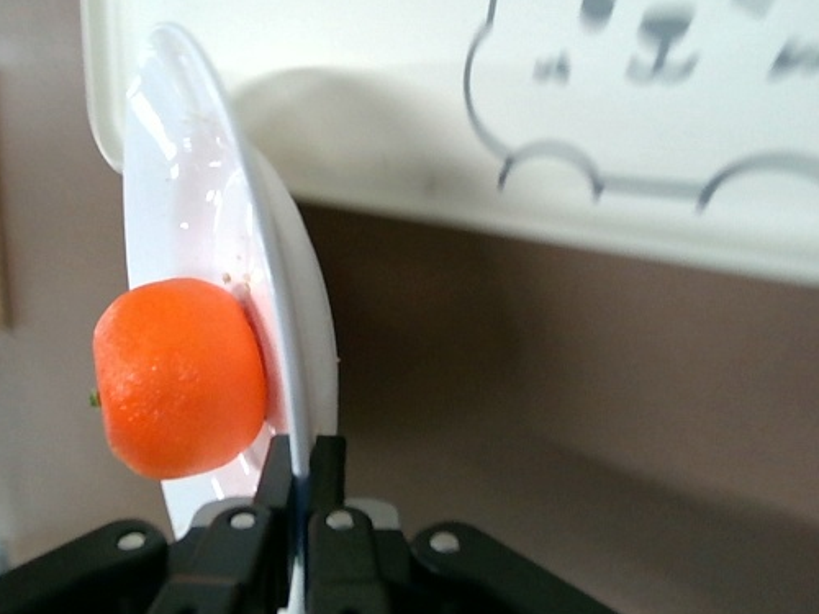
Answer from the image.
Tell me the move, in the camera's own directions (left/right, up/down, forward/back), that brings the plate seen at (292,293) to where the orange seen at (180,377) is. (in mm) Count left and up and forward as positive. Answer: [37, -28, 33]
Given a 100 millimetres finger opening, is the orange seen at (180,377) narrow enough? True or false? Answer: true
